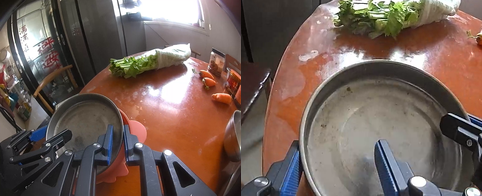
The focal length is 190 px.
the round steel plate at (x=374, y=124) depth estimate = 15 cm
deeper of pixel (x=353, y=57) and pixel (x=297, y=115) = Pixel (x=353, y=57)
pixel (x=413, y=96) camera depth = 17 cm
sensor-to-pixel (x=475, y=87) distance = 29 cm
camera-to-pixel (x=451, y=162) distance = 14 cm
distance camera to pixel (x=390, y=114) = 16 cm
